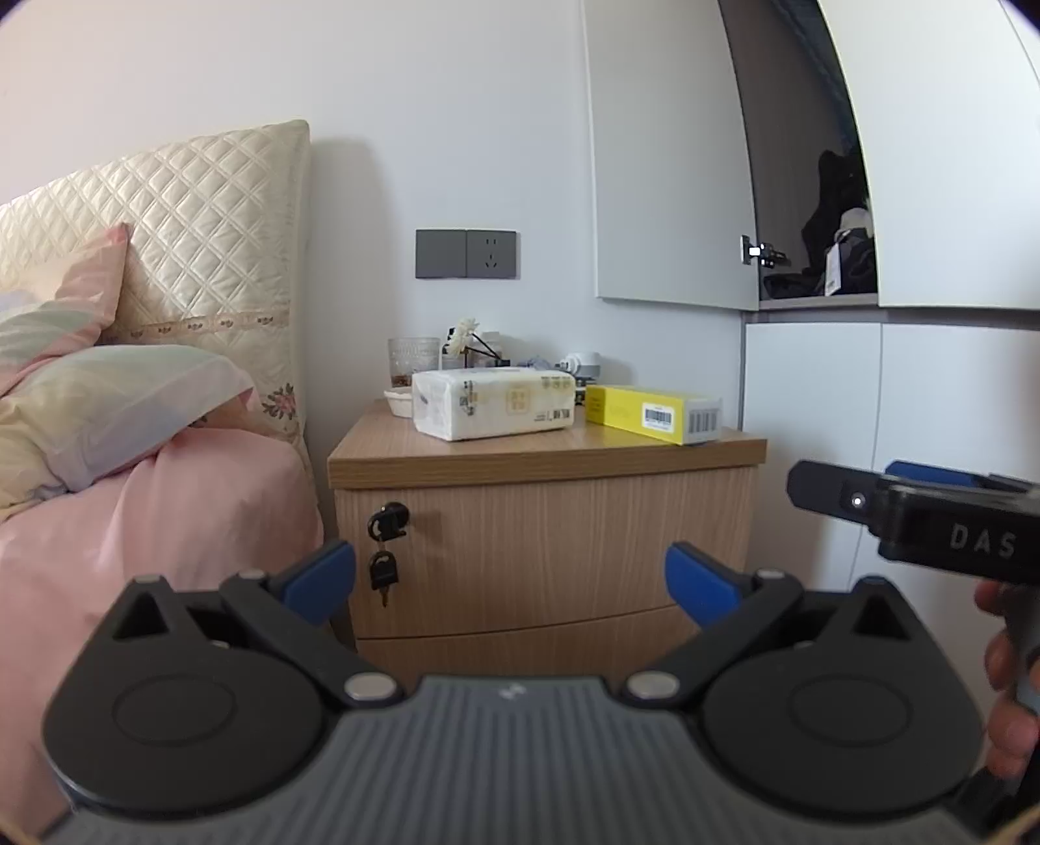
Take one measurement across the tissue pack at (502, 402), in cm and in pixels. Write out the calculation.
Real size: about 15.8 cm
Opposite edges: (411, 408), (574, 398)
Apparent size = sqrt((574 - 411)^2 + (408 - 398)^2) = 163 px
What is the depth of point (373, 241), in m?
0.738
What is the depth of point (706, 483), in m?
0.424
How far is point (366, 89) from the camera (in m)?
0.678
